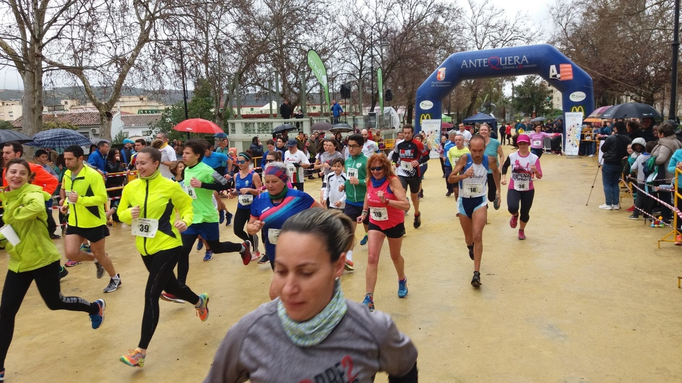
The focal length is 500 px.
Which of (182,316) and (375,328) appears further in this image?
(182,316)

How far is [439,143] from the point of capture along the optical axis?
23.1 m

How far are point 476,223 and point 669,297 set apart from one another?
2.19 meters

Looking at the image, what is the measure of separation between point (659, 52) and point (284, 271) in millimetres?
28578

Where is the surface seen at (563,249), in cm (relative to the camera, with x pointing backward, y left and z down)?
(-757, -336, 88)

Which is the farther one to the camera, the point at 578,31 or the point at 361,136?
the point at 578,31

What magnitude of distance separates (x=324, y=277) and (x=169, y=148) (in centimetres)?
923

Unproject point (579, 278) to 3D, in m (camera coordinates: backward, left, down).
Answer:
(-6.24, -2.96, 1.08)

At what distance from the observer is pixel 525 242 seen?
8.08 metres

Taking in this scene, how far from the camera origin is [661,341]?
4414mm

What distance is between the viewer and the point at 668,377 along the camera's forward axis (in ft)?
12.5

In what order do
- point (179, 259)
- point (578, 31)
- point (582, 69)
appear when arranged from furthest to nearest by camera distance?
point (578, 31) → point (582, 69) → point (179, 259)

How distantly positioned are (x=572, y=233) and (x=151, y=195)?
7.03 m

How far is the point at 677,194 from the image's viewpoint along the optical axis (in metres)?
7.49

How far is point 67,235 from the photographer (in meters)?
5.91

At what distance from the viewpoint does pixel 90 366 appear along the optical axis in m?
4.38

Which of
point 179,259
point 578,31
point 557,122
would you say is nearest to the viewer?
point 179,259

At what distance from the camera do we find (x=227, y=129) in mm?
39250

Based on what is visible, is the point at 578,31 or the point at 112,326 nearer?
the point at 112,326

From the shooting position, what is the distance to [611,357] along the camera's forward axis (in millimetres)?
4137

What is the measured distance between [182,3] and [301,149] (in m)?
5.69

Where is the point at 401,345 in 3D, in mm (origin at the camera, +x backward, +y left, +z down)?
(-1617, -196, 497)

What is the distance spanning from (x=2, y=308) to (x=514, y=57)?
69.6 feet
